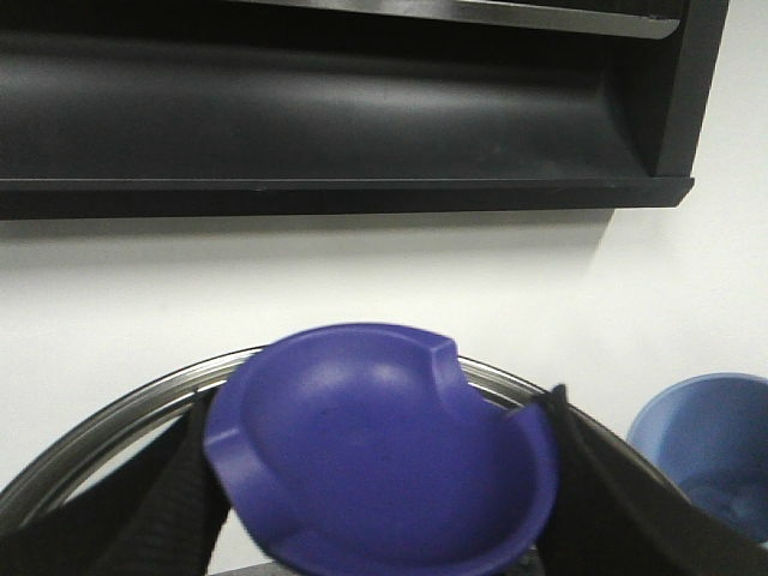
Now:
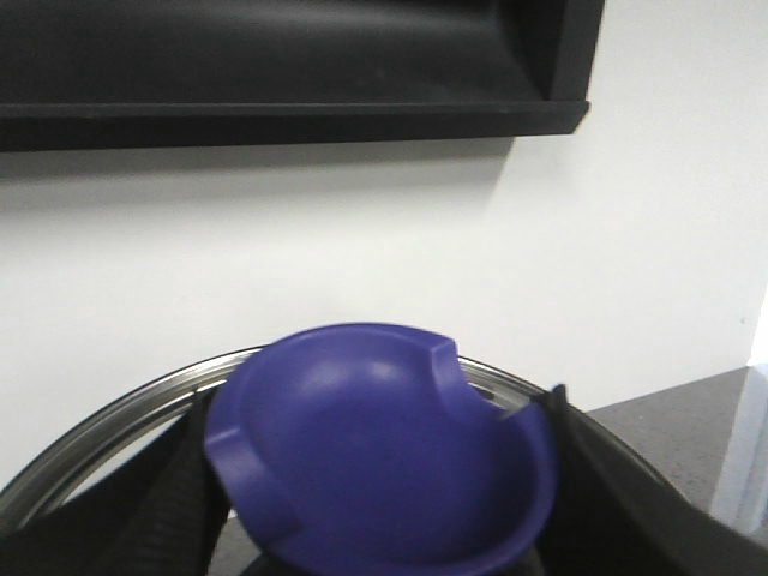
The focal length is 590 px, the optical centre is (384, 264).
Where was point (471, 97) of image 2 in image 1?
[579, 172]
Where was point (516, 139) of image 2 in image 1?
[619, 209]
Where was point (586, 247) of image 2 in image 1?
[685, 314]
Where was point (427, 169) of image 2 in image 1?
[531, 234]
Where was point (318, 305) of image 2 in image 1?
hidden
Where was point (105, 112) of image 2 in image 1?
[272, 184]
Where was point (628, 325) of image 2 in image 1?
hidden
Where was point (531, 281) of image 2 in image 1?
[627, 344]
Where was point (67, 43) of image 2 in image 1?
[245, 127]
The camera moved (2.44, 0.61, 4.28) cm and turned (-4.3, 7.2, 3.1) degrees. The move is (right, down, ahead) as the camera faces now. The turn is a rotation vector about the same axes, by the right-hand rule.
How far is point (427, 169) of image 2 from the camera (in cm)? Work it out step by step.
In image 1: (531, 234)
Lens distortion: small
Without the rotation = (531, 234) rotated by (4.3, -7.2, -3.1) degrees = (452, 185)
Parallax in x = 452 - 427 = 25 px
Pixels from centre = 452 - 384 = 68 px
Depth = (focal length * move right - pixels from centre * move ahead) / parallax = (590 * 2.44 - 68 * 4.28) / 25 = (1439.6 - 291.04) / 25 = 1148.56 / 25 = 45.9 cm
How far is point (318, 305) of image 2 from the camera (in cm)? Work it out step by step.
In image 1: hidden, so can't triangulate
Depth: about 45.6 cm
